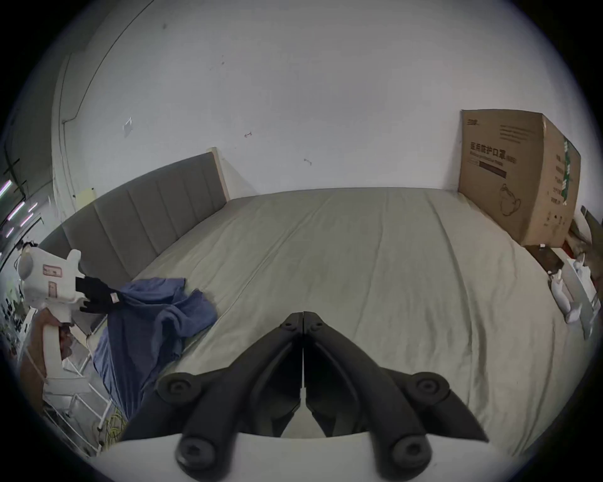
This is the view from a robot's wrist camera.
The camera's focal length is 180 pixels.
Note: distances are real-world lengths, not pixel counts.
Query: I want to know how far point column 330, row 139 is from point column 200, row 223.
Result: 830 millimeters.
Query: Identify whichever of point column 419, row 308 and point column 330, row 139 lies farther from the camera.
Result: Point column 330, row 139.
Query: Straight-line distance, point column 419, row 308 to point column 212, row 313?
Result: 424 millimeters.
